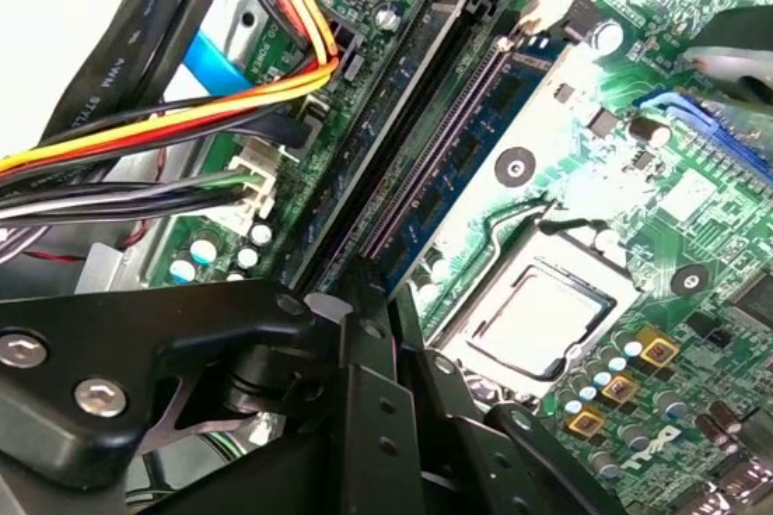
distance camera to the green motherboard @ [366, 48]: 5.5 inches
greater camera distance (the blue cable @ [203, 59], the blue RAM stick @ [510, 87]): the blue RAM stick
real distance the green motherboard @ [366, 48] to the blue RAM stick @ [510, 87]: 1.5 inches
